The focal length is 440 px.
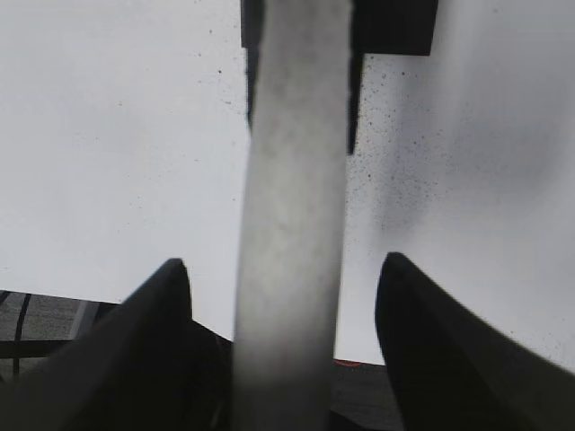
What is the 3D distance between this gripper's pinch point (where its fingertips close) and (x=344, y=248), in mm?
118

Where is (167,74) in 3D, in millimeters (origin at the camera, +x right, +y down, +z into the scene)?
(-56, -57, 202)

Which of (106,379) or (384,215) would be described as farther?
(384,215)

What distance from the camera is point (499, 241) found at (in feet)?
0.722

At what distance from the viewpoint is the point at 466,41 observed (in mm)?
179

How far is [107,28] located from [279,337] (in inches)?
6.97

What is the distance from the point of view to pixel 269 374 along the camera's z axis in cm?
7.3

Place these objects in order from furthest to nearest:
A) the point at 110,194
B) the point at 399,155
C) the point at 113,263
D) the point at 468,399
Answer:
the point at 113,263 → the point at 110,194 → the point at 399,155 → the point at 468,399

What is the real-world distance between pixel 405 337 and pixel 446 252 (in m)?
0.142

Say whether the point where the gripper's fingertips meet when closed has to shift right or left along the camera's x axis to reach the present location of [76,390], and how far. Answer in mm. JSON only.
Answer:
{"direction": "left", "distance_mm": 29}

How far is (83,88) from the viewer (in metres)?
0.211

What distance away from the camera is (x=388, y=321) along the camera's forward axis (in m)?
0.109

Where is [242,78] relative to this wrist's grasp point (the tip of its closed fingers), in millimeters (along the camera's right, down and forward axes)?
(-20, -80, 77)

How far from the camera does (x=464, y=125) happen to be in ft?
0.639

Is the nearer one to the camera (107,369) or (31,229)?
(107,369)

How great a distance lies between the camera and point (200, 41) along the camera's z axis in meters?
0.193

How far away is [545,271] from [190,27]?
207mm

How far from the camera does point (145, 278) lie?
0.871 ft

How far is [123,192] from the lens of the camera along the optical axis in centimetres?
23.7

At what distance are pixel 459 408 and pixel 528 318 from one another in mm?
202

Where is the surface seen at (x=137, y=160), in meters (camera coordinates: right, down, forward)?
(-0.078, -0.020, 0.226)

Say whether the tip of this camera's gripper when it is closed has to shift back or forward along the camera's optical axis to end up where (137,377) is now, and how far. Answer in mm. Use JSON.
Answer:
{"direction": "back", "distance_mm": 41}

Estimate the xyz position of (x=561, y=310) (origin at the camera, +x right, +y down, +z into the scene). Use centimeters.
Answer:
(14.4, 5.9, 23.5)

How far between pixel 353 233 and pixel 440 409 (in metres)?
0.153

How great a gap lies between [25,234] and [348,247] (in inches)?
7.40

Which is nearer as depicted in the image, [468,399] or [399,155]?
[468,399]

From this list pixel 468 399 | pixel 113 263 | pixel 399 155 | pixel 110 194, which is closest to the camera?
pixel 468 399
